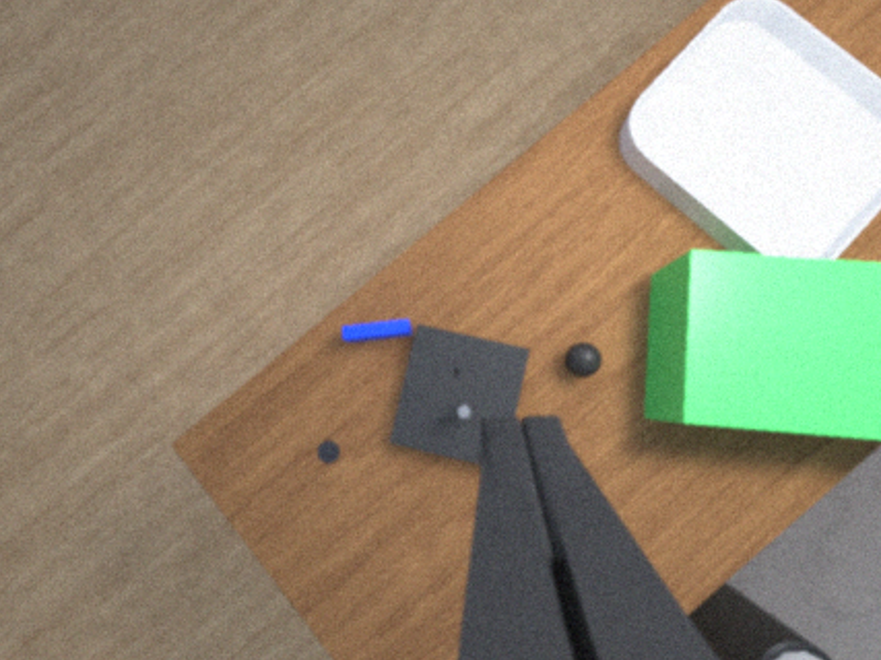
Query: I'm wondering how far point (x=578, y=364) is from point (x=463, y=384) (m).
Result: 0.12
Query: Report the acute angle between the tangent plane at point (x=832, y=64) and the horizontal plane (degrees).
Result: 89
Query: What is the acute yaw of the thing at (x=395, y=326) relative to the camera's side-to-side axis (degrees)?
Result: 6
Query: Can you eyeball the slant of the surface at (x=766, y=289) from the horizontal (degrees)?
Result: 0
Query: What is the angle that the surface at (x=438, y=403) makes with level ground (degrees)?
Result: 0
